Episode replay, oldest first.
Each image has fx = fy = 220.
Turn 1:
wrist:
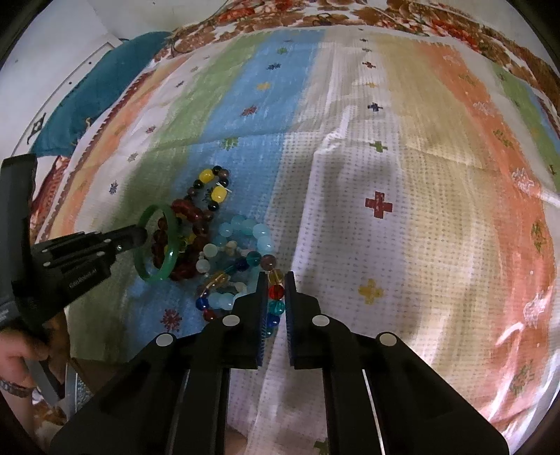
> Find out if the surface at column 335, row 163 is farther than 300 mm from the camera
no
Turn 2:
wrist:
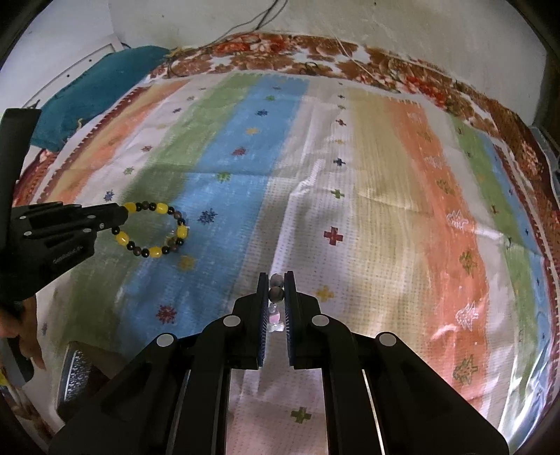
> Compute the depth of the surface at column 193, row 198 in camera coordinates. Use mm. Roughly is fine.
248 mm
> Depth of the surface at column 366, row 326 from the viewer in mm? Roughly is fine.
167 mm
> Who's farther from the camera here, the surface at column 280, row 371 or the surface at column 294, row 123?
the surface at column 294, row 123
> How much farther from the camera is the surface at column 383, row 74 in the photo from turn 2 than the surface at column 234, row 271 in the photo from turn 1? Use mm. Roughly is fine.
324 mm
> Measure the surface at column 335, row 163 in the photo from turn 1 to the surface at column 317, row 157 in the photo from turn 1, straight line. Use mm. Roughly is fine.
16 mm
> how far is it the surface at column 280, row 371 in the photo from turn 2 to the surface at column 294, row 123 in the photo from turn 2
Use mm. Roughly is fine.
343 mm
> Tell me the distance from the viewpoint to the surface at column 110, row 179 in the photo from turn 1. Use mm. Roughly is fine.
250 mm
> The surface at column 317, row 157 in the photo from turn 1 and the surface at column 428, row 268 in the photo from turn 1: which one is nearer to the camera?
the surface at column 428, row 268 in the photo from turn 1
